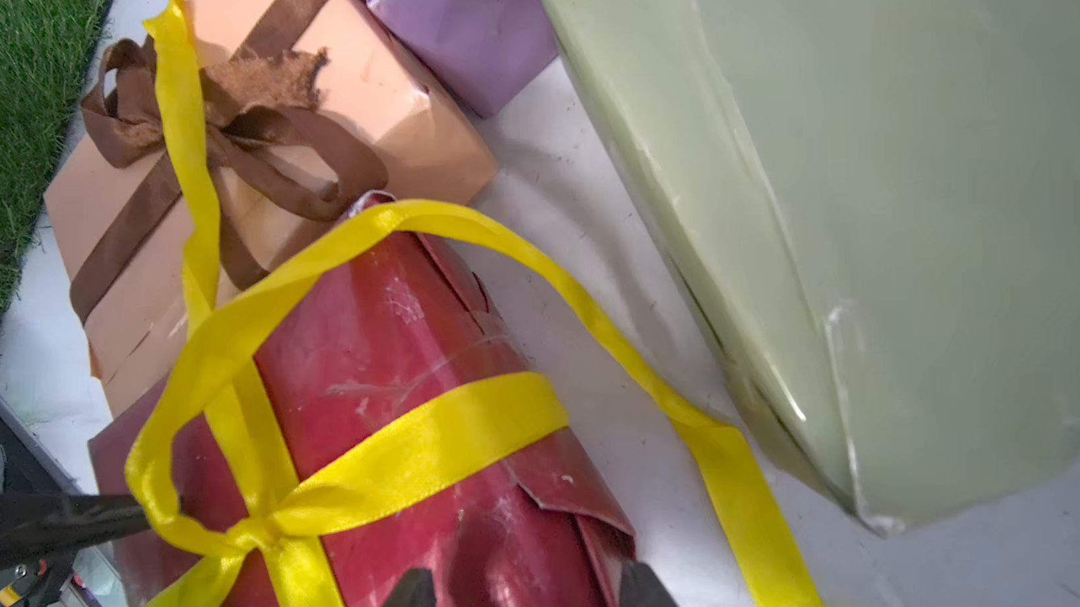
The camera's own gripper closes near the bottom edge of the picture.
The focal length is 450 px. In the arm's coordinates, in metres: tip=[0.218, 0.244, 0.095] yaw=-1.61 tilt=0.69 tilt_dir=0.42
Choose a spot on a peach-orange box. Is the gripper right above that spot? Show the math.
Peach-orange box: pixel (360, 83)
Going straight down, the gripper lands at: (533, 581)
Error right in the picture ~ -0.061 m
Error up in the picture ~ 0.131 m
Picture right, in the arm's axes = (cos(yaw), sin(yaw)) = (cos(-1.61), sin(-1.61)) = (-0.039, -0.999)
Picture up, in the arm's axes = (-sin(yaw), cos(yaw)) = (0.999, -0.039)
Move = error right * picture right + error up * picture up = -0.061 * (-0.039, -0.999) + 0.131 * (0.999, -0.039) = (0.133, 0.056) m
Goal = tip + move = (0.218, 0.244) + (0.133, 0.056) = (0.351, 0.300) m
Length of the move = sqrt(0.133**2 + 0.056**2) = 0.144 m
Lined up (within 0.02 m)? 0.144 >= 0.02, so no
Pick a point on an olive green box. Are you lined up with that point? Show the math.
Olive green box: pixel (895, 224)
Going straight down, the gripper lands at: (533, 581)
Error right in the picture ~ 0.074 m
Error up in the picture ~ 0.071 m
Picture right, in the arm's axes = (cos(yaw), sin(yaw)) = (cos(-1.61), sin(-1.61)) = (-0.039, -0.999)
Picture up, in the arm's axes = (-sin(yaw), cos(yaw)) = (0.999, -0.039)
Move = error right * picture right + error up * picture up = 0.074 * (-0.039, -0.999) + 0.071 * (0.999, -0.039) = (0.068, -0.077) m
Goal = tip + move = (0.218, 0.244) + (0.068, -0.077) = (0.286, 0.167) m
Length of the move = sqrt(0.068**2 + (-0.077)**2) = 0.103 m
Lined up (within 0.02 m)? 0.103 >= 0.02, so no
